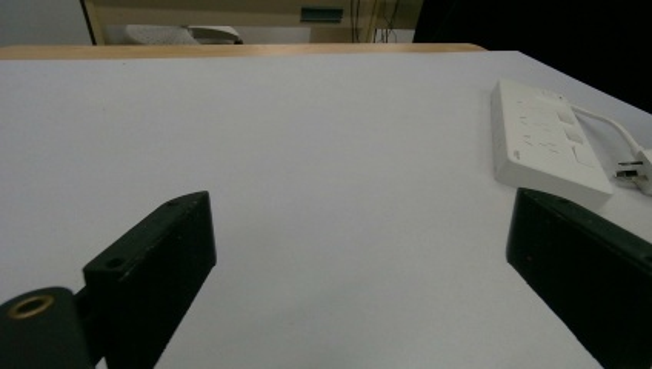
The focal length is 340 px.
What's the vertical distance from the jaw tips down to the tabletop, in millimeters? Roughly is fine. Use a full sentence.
To bring its tips level with the tabletop, the hand must descend 85mm.

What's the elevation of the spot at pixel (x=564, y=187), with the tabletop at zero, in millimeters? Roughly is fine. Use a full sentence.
The spot at pixel (x=564, y=187) is 16mm above the tabletop.

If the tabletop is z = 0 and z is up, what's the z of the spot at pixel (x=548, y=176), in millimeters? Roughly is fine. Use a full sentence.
Measured up from the tabletop, the spot at pixel (x=548, y=176) is at 20mm.

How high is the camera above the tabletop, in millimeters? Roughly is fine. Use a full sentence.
The camera is 162mm above the tabletop.

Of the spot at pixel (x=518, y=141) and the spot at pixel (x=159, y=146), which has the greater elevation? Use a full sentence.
The one that's higher is the spot at pixel (x=518, y=141).

